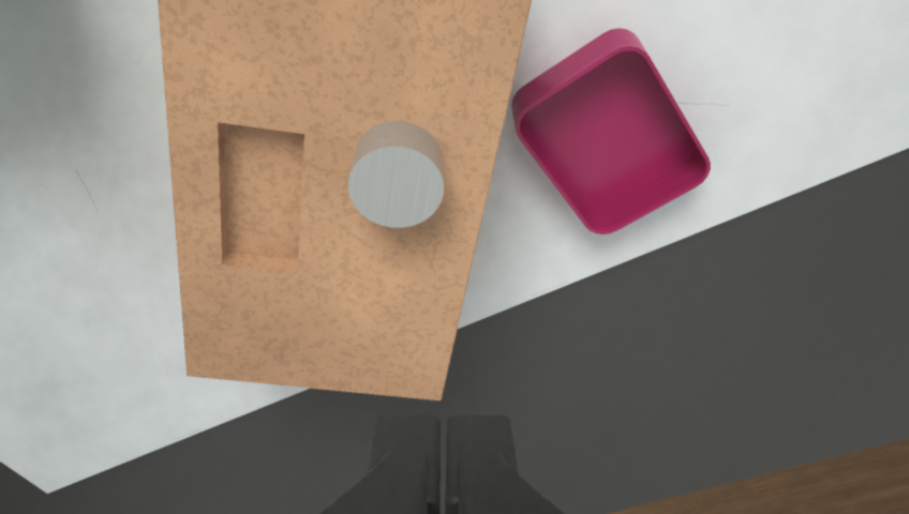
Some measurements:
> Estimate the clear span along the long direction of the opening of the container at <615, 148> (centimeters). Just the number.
7
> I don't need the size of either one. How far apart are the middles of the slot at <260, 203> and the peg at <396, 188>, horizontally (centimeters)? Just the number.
5
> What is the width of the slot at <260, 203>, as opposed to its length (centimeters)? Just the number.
3
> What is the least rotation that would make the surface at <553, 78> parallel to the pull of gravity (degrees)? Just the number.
0
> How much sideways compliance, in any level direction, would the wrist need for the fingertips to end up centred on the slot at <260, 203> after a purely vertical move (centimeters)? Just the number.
8
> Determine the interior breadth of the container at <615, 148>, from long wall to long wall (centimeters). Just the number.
6
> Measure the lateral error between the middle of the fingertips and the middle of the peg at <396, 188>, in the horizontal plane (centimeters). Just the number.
3
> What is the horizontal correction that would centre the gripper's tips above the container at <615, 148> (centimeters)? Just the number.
9
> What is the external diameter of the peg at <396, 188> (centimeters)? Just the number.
3
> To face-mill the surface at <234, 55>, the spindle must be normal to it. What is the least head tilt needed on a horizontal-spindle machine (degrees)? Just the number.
90
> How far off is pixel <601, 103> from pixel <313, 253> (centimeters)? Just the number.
14
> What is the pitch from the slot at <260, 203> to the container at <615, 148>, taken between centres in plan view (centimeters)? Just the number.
14
